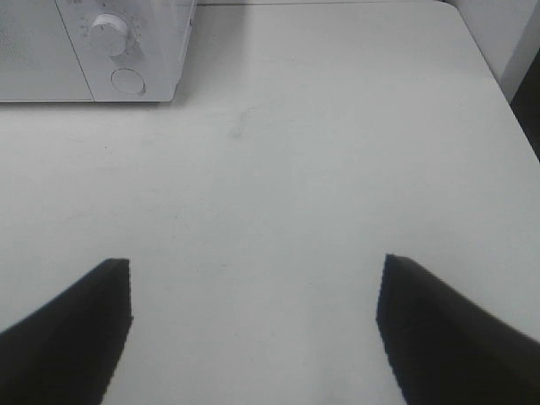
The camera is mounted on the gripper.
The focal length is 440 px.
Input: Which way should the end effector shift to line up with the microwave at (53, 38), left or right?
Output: left
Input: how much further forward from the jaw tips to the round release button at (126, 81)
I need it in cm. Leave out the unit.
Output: 40.6
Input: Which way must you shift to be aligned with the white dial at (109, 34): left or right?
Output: left
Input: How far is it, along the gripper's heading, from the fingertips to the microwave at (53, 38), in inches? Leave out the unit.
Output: 15.2
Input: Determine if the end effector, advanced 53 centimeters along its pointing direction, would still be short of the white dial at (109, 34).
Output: no
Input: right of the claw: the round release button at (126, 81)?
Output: no
